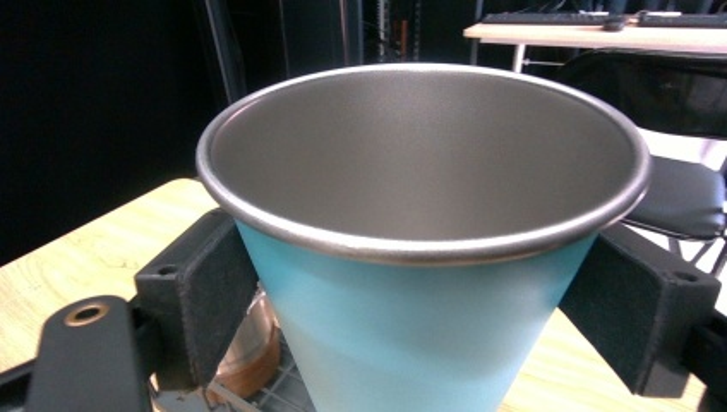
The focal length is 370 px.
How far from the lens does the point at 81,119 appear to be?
107.4 cm

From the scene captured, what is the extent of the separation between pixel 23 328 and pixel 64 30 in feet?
3.154

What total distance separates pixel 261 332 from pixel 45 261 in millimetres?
413

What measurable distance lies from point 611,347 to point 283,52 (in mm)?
1481

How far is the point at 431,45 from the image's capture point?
74.06 inches

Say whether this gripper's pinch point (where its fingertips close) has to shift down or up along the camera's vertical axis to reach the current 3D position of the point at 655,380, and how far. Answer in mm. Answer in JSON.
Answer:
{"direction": "down", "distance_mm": 26}

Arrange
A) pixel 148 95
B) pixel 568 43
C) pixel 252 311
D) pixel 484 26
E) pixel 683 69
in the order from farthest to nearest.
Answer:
pixel 484 26 > pixel 148 95 > pixel 568 43 > pixel 683 69 > pixel 252 311

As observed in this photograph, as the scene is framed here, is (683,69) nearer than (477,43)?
Yes

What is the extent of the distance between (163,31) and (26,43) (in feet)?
1.246

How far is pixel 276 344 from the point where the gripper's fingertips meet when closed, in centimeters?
20.7

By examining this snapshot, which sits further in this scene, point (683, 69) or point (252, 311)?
point (683, 69)

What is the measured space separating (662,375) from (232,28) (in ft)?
5.041

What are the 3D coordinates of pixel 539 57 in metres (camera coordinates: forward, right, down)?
(1.525, 0.725, -0.609)

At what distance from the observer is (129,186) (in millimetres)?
1243

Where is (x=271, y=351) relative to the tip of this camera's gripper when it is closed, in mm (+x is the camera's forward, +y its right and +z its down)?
(155, -74, 98)

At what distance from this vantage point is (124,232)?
1.736ft

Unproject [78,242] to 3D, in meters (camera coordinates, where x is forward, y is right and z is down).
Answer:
(0.511, -0.394, 0.052)

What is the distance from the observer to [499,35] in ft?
4.076

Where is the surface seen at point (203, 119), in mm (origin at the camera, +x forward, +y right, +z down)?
(1431, -615, -332)

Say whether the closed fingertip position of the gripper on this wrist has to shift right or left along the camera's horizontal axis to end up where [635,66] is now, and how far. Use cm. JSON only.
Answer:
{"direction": "right", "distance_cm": 51.8}

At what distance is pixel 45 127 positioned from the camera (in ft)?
3.295

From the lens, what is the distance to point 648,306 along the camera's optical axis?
0.218 feet

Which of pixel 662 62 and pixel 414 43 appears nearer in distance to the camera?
pixel 662 62

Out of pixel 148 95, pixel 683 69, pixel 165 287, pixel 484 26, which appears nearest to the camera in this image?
pixel 165 287

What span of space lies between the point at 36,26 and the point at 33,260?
807 mm

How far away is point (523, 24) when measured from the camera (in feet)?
4.236

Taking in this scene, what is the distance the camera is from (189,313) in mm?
66
